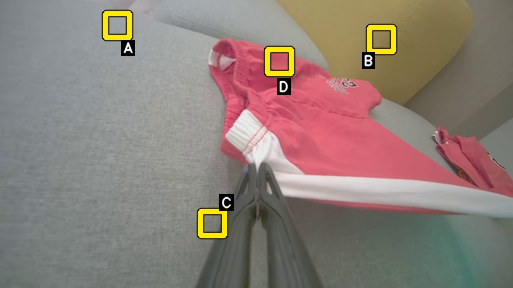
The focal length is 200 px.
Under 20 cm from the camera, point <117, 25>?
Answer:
No
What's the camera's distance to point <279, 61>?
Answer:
It's about 25.1 cm away.
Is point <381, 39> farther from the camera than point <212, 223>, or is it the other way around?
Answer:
Point <381, 39> is the more distant one.
